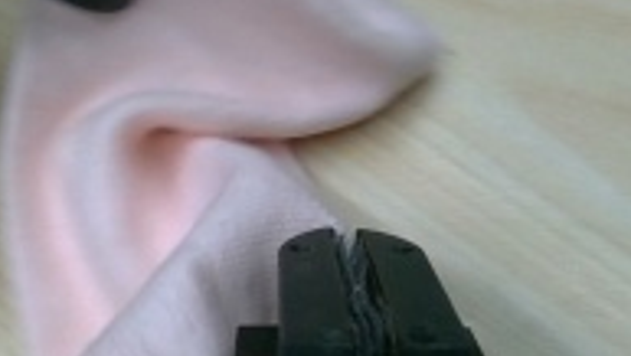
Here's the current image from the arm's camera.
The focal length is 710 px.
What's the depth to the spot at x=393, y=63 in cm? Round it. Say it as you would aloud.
thirteen centimetres
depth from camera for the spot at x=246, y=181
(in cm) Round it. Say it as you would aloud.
ten centimetres
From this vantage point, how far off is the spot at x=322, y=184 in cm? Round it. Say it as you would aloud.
fourteen centimetres
